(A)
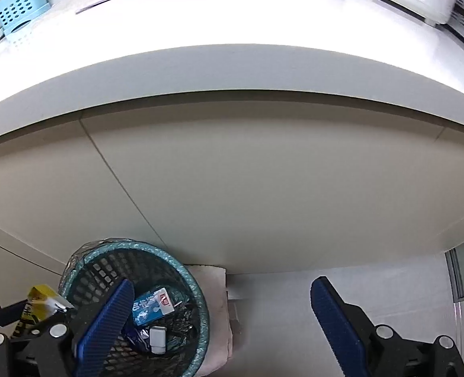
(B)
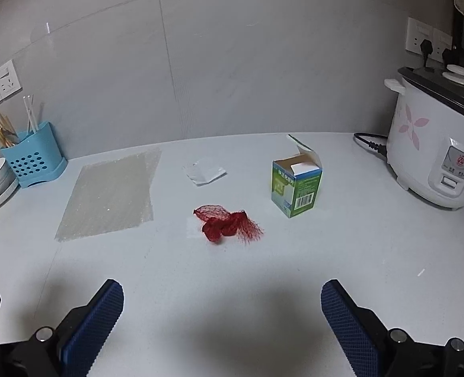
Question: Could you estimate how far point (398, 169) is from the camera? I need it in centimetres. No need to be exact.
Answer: 39

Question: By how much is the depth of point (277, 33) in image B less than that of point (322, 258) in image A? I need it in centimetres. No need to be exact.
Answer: 24

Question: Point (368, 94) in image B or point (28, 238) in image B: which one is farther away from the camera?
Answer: point (368, 94) in image B

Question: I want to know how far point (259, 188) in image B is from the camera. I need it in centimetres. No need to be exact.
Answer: 41

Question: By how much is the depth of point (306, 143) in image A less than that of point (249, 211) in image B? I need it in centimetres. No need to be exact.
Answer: 13

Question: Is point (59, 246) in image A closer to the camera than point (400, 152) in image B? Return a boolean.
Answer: false

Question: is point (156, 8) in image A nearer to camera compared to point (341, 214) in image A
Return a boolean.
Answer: true

